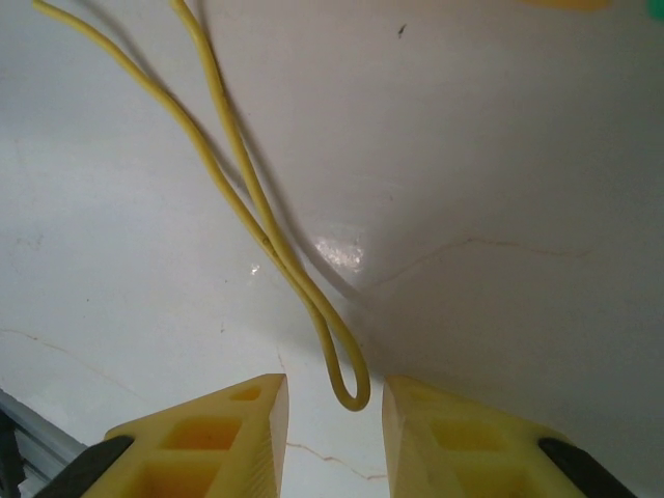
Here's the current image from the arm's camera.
From the viewpoint of this photo, pixel (555, 472) is 56 millimetres away.
When the white counter @ (498, 156) and pixel (181, 347) are compared by distance to the camera, the closer is the white counter @ (498, 156).
In this photo, of pixel (23, 168) and pixel (610, 353), the one closer to the camera is pixel (610, 353).
